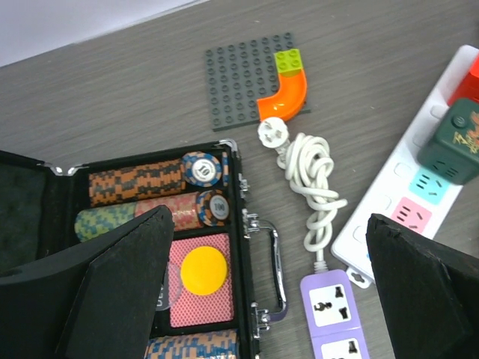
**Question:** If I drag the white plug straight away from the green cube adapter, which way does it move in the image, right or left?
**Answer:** left

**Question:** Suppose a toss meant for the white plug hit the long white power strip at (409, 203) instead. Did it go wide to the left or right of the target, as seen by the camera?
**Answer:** right

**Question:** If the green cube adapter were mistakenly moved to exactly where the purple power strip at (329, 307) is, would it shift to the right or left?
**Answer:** left

